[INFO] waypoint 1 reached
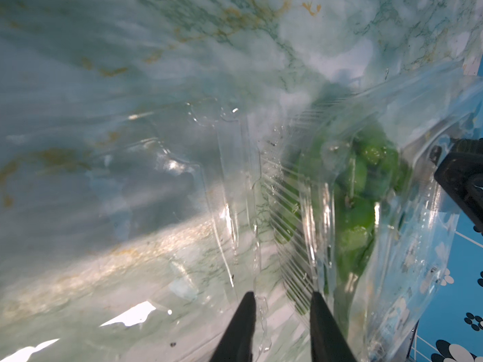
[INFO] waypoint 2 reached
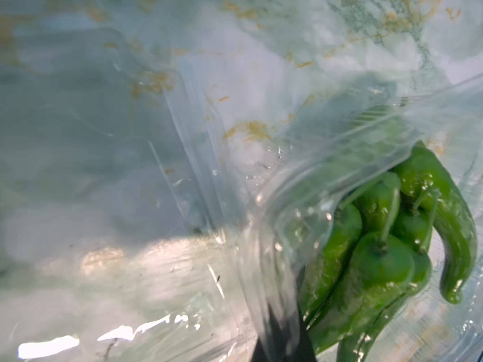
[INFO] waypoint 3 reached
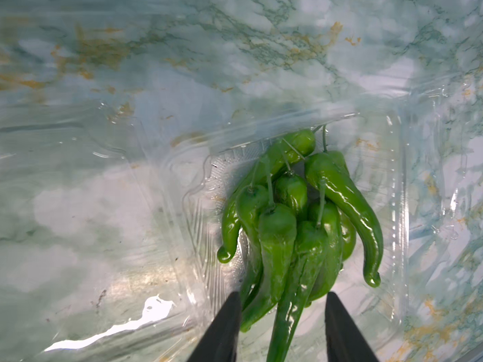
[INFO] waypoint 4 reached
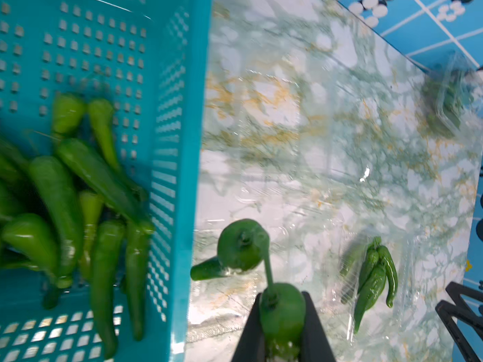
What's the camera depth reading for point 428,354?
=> 50.8 centimeters
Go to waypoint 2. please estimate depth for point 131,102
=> 8.1 centimeters
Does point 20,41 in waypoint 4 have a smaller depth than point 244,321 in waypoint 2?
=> No
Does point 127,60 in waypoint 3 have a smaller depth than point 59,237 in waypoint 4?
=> Yes
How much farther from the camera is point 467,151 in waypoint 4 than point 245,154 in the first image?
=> 41.1 centimeters
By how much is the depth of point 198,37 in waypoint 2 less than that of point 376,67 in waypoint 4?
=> 31.1 centimeters
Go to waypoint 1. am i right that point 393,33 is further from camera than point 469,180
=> Yes
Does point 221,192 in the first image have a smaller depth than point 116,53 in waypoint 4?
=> Yes
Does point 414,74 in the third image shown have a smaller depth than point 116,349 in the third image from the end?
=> No
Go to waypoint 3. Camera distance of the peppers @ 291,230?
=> 13.0 centimeters
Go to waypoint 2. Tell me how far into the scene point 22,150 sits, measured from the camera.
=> 7.8 centimeters
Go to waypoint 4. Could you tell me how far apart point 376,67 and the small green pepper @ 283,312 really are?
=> 46.4 centimeters
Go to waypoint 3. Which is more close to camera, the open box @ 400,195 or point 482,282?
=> The open box @ 400,195
